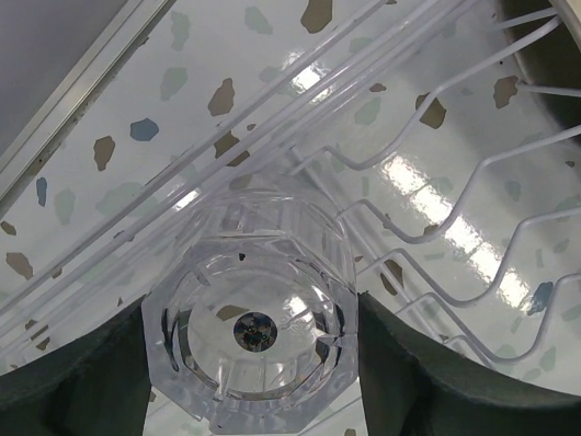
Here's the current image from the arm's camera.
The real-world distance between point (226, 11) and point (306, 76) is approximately 5 cm.
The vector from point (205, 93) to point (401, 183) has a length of 11 cm.
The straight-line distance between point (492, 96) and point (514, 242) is 8 cm.
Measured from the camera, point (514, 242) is 23 cm away.
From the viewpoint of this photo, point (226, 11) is 22 cm away.
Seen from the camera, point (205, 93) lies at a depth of 23 cm.
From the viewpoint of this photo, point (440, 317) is 24 cm away.
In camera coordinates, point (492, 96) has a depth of 22 cm.
